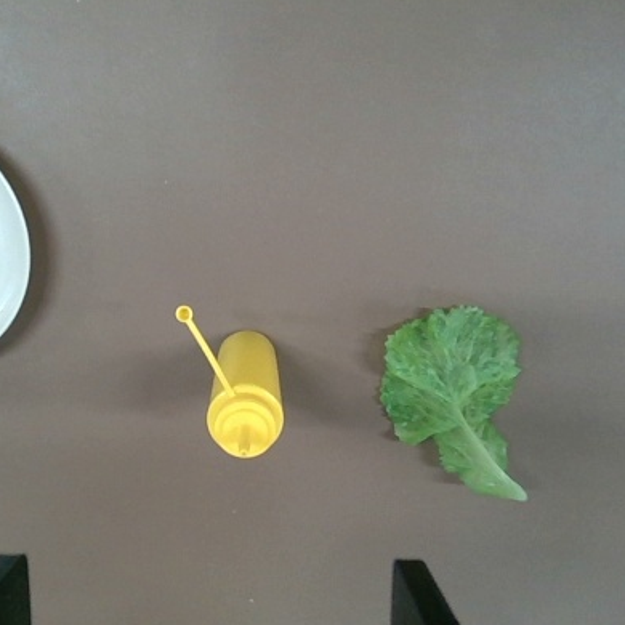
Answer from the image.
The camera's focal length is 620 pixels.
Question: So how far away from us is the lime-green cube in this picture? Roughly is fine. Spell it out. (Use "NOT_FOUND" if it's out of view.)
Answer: NOT_FOUND

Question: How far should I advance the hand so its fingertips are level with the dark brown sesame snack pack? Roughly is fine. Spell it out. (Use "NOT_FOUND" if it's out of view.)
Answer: NOT_FOUND

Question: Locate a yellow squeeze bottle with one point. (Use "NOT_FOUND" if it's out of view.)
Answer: column 244, row 401

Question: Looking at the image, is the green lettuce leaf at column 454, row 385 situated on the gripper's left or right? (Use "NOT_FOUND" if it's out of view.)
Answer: Right.

